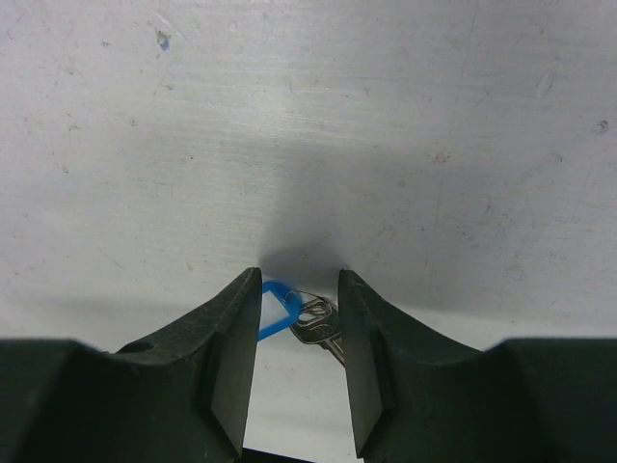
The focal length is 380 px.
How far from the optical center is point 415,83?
0.365 ft

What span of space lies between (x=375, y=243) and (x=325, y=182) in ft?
0.098

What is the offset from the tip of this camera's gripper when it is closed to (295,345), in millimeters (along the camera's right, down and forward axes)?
(-2, 35, 27)

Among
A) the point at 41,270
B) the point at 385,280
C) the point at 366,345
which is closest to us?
the point at 366,345

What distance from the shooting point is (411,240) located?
0.450 ft

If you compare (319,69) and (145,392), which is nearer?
(145,392)

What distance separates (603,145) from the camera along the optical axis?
0.110 meters

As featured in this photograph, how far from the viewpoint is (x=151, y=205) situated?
5.97 inches

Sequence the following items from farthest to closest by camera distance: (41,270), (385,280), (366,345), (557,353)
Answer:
(41,270), (385,280), (366,345), (557,353)

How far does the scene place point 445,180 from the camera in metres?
0.124

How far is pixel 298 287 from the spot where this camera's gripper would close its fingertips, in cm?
1.0

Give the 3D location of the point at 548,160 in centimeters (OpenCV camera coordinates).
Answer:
(7.4, -2.1, 11.5)

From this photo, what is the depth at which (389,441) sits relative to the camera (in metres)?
0.071

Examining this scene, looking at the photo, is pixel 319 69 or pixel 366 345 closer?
pixel 366 345

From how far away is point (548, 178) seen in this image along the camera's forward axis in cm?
11.7

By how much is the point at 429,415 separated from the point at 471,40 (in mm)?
97

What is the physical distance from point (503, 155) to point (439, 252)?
0.039m

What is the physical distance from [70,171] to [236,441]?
12.2 centimetres

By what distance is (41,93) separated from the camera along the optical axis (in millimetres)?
136

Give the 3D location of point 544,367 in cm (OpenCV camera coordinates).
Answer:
(2.1, 1.2, 3.3)

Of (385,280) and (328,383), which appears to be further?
(328,383)

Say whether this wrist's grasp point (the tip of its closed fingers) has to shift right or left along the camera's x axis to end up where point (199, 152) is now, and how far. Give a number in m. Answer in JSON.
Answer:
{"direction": "left", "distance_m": 0.036}

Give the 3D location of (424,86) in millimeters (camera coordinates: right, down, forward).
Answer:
(35, -42, 111)

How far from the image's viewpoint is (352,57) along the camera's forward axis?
11.1cm

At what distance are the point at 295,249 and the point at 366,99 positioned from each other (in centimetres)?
6.2

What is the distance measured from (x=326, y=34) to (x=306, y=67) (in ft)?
0.035

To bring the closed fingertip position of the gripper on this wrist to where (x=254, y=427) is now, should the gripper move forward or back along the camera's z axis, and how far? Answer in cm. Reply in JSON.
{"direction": "forward", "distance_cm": 6.7}
